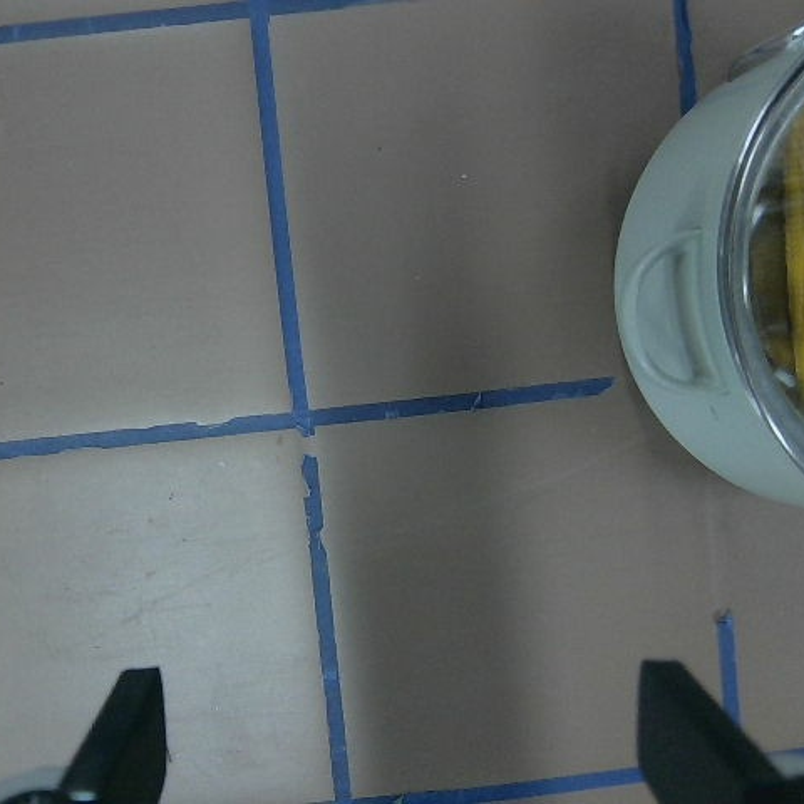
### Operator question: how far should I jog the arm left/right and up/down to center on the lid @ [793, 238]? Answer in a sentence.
To line the gripper up with the lid @ [793, 238], it should move 21.6 cm right and 11.6 cm up.

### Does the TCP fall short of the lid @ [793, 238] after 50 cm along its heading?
no

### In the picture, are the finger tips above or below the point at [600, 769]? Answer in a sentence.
The finger tips appear above the point at [600, 769] in the picture.

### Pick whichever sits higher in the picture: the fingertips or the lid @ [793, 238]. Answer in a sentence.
In the picture, the lid @ [793, 238] appears higher than the fingertips.

